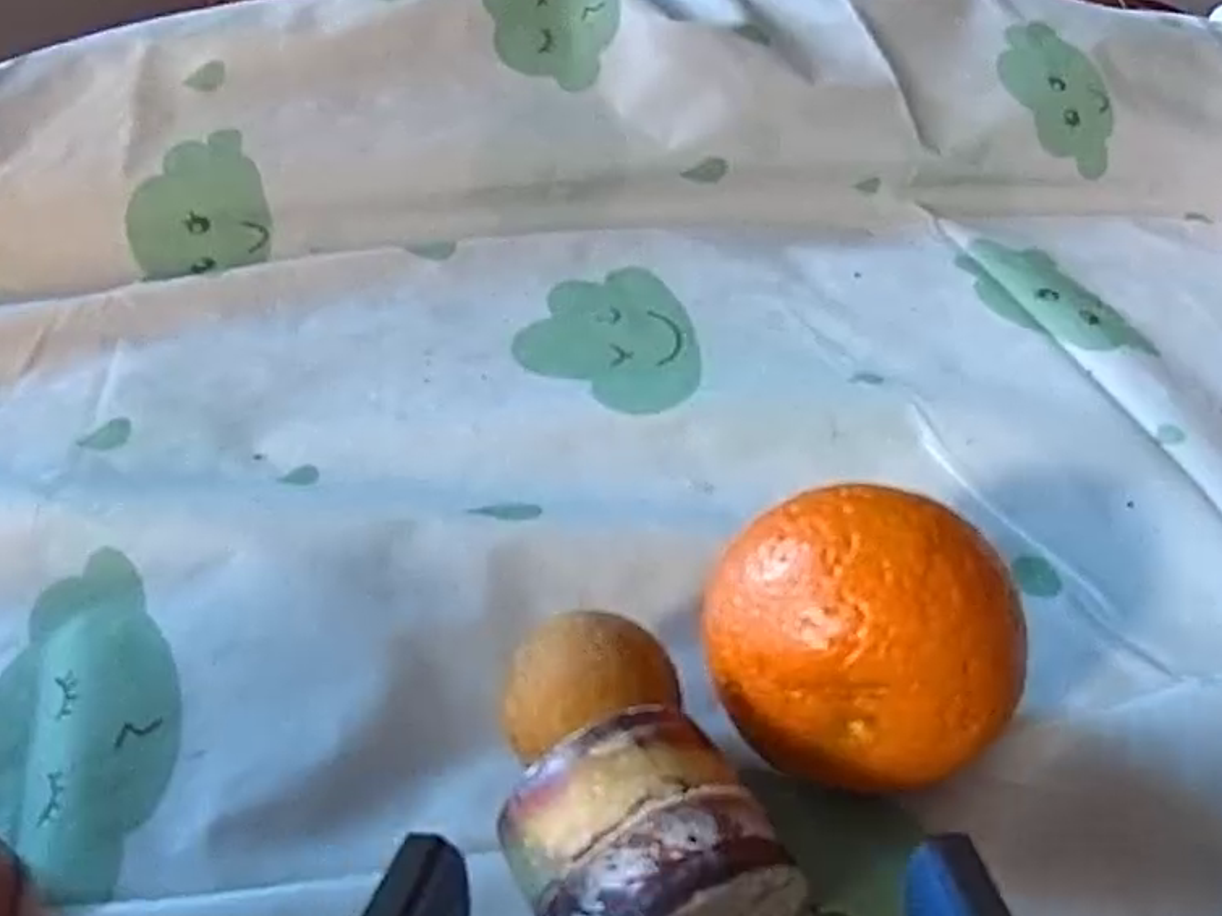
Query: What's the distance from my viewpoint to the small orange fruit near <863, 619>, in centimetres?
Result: 12.5
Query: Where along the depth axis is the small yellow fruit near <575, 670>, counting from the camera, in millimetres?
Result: 132
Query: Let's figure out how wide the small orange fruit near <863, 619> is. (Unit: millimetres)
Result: 44
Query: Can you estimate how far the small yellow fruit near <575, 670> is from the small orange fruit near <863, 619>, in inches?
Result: 1.5
